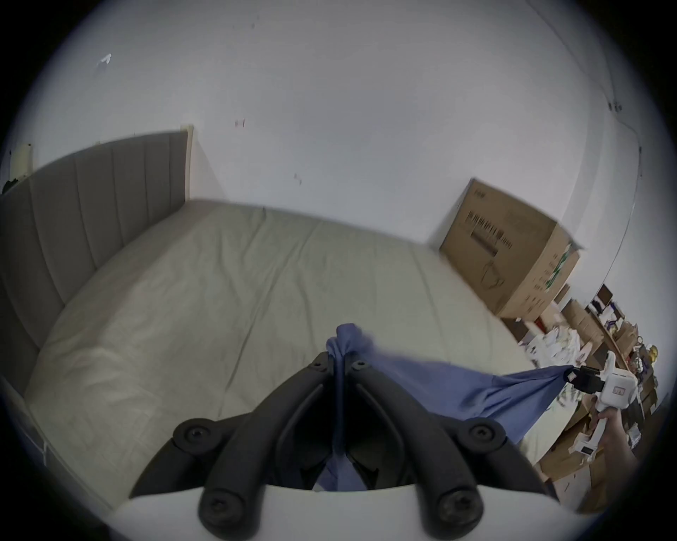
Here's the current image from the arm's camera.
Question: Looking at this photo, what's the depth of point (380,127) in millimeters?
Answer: 775 mm

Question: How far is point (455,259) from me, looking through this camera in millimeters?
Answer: 1035 mm

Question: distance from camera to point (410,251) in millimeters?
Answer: 979 mm

